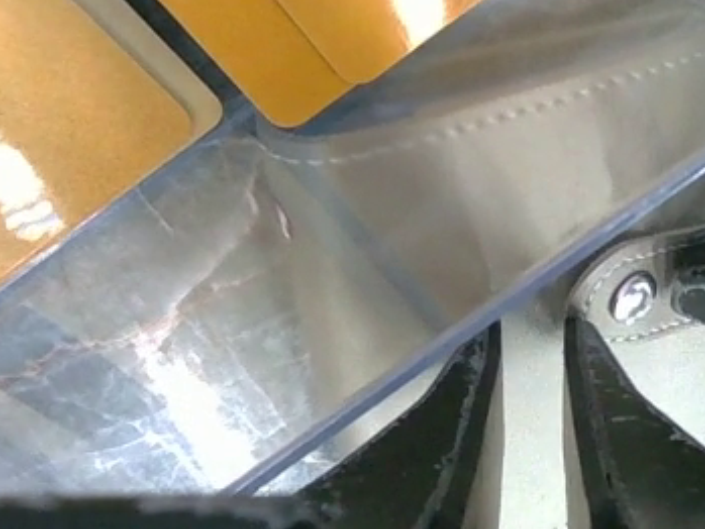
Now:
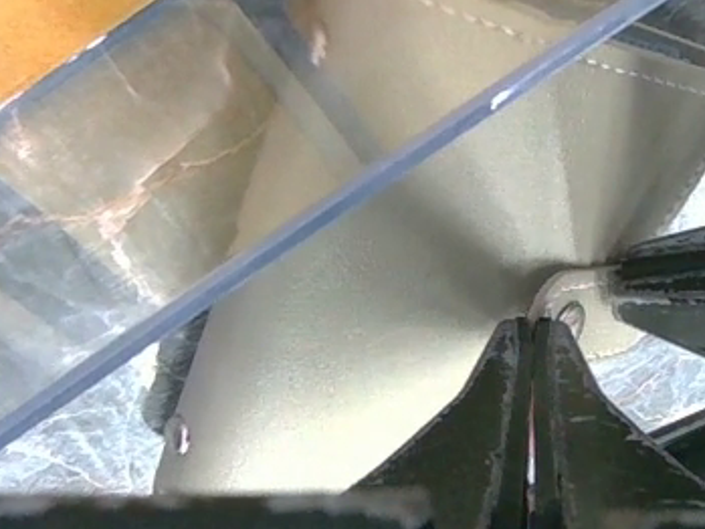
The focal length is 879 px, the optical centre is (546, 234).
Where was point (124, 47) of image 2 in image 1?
[158, 188]
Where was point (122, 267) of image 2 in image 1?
[155, 382]
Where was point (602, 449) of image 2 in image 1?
on the gripper
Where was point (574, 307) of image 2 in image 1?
hidden
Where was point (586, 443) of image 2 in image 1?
on the gripper
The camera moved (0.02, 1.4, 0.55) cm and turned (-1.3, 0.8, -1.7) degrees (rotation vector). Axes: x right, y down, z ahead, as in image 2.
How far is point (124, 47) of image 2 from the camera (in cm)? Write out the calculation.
Match in image 1: (158, 188)
Lens distortion: small
Corrected for the turn = (158, 188) rotated by (1.3, -0.8, 1.7) degrees = (144, 156)
Disparity in y = 156 - 47 = 109 px
Pixels from centre = 156 - 234 = -78 px
Depth = (focal length · move down - pixels from centre · move ahead) / disparity = (879 · 1.4 - (-78) · 0.55) / 109 = (1230.6 - (-42.9)) / 109 = 1273.5 / 109 = 11.7 cm
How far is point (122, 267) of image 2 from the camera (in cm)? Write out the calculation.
Match in image 1: (155, 382)
Lens distortion: small
Corrected for the turn = (155, 382) rotated by (1.3, -0.8, 1.7) degrees = (138, 351)
Disparity in y = 351 - 267 = 84 px
Pixels from centre = 351 - 234 = 117 px
Depth = (focal length · move down - pixels from centre · move ahead) / disparity = (879 · 1.4 - 117 · 0.55) / 84 = (1230.6 - 64.35) / 84 = 1166.25 / 84 = 13.9 cm
